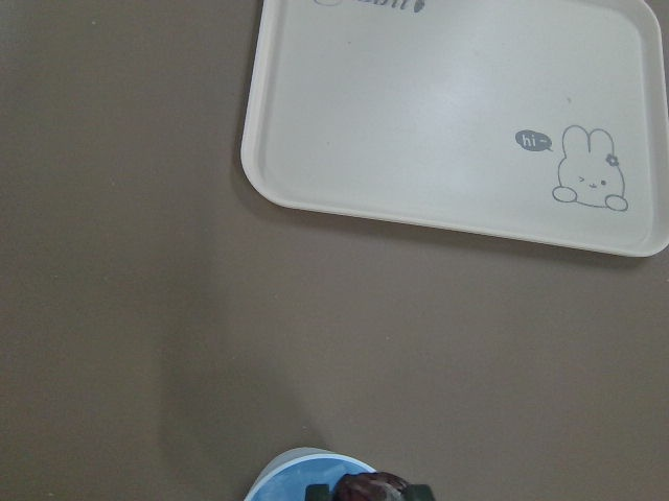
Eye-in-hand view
What's the depth of the spot at column 356, row 145 in this frame (cm)? Round it. Format: JSON
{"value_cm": 33}
Tell me the distance from the camera to the spot at column 63, row 377. Report lengths in cm. Round it. Format: JSON
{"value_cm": 27}
distance camera the spot at column 510, row 284
Report lengths in cm. Round it. Format: JSON
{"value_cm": 32}
Would you say the spot at column 1, row 388 is behind the spot at column 184, row 74, depth-wise, from the camera's view? Format: JSON
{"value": false}
Give me the range from the camera to the spot at column 554, row 240. Report lengths in cm. Round it. Format: JSON
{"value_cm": 33}
Distance of the spot at column 618, row 268 from the lens (cm)? Round it. Format: JSON
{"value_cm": 34}
